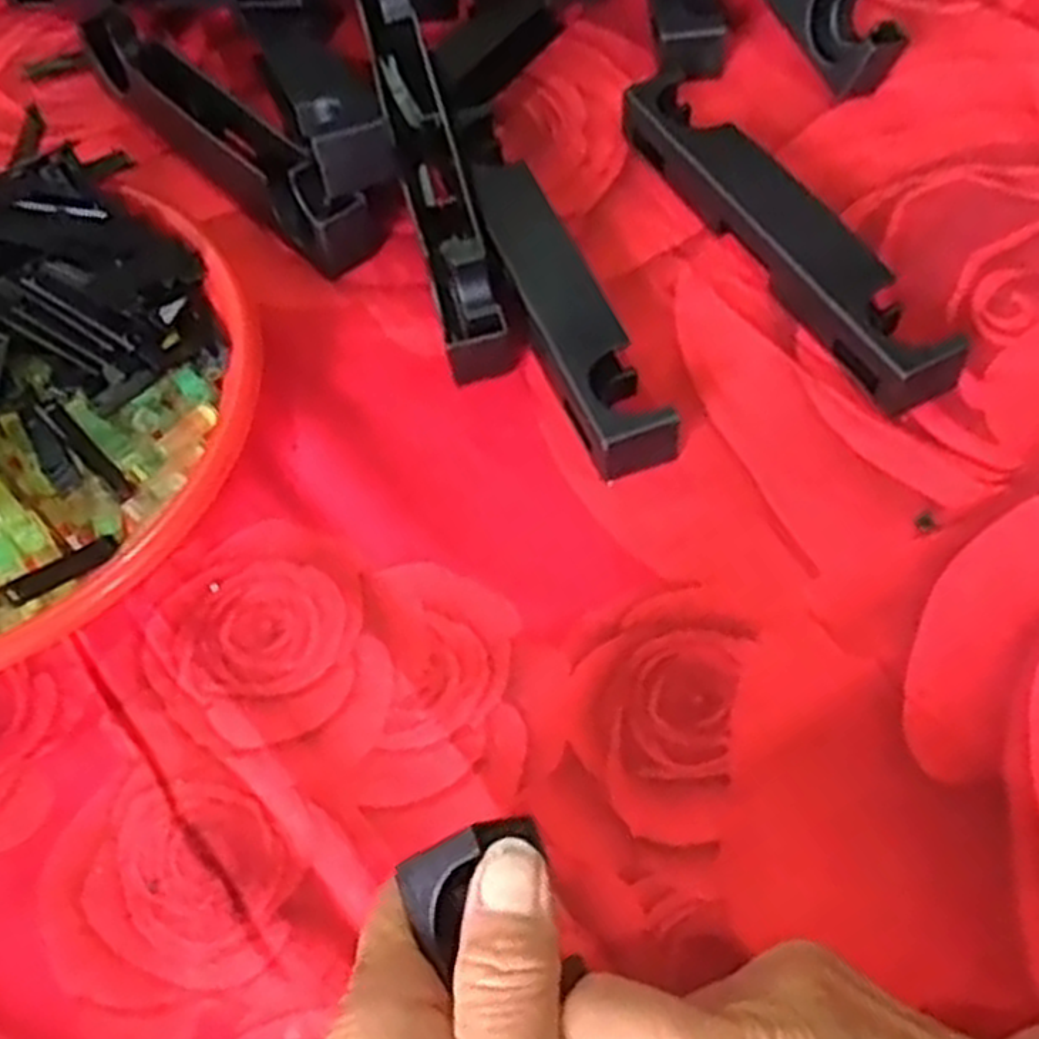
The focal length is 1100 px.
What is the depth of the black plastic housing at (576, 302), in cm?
43.5
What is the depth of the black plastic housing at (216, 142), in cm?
49.2
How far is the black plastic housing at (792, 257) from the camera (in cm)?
44.8
